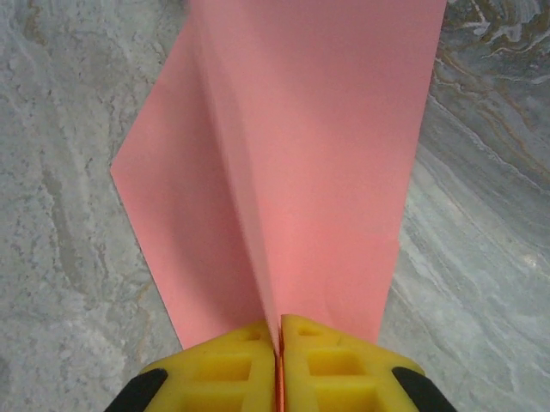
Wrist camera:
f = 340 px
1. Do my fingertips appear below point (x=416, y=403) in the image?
no
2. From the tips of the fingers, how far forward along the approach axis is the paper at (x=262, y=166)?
3.8 centimetres
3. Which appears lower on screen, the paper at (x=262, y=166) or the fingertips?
the fingertips
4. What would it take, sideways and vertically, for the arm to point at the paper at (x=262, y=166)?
left: 0.5 centimetres, then up: 3.6 centimetres
